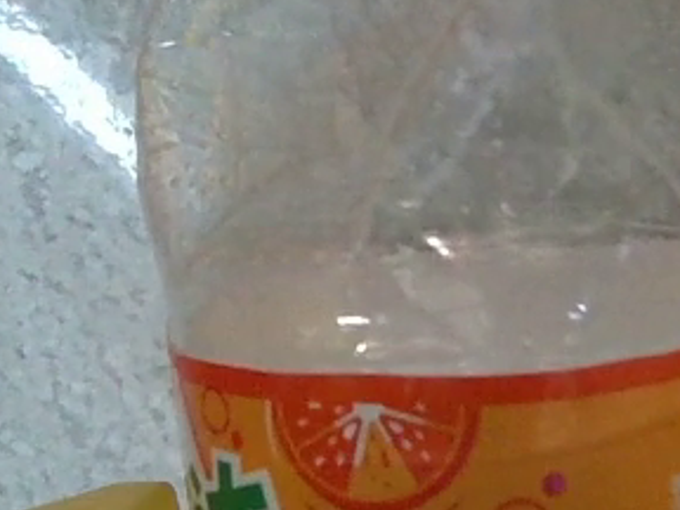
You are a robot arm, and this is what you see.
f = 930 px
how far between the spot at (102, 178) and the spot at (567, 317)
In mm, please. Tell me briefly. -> Between the spot at (102, 178) and the spot at (567, 317), the distance is 71mm.
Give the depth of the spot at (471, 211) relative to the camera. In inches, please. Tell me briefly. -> The distance from the camera to the spot at (471, 211) is 2.6in.
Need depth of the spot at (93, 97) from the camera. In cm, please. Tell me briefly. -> From the lens, the spot at (93, 97) is about 11.4cm away.
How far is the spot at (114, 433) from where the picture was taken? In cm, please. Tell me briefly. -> The spot at (114, 433) lies at roughly 12.9cm from the camera.
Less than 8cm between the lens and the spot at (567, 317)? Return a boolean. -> True
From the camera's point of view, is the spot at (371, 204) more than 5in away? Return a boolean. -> False
